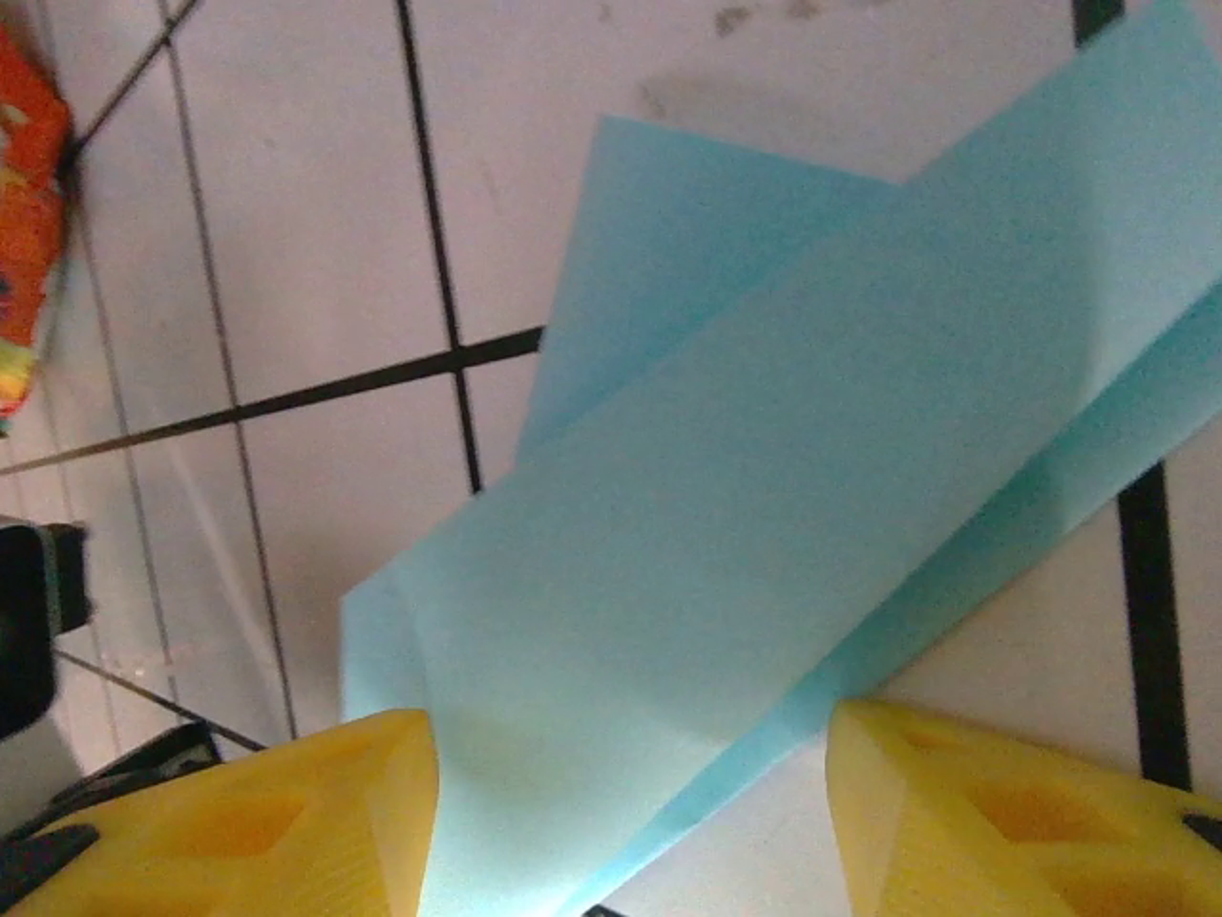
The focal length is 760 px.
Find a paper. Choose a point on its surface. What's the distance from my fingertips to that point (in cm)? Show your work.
Where the fingertips would meet: pixel (627, 745), depth: about 9.3 cm
Paper: pixel (613, 616), depth: about 10.2 cm
Forward = object depth - fingertip depth = 10.2 - 9.3 = 0.9 cm
Right of the fingertips: about -0.2 cm
Down from the fingertips: about -1.4 cm
Straight-line distance = sqrt(forward^2 + right^2 + down^2) = sqrt(0.9^2 + (-0.2)^2 + (-1.4)^2) = 1.7 cm
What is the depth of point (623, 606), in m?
0.102
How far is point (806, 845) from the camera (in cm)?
10.1
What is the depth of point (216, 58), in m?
0.179
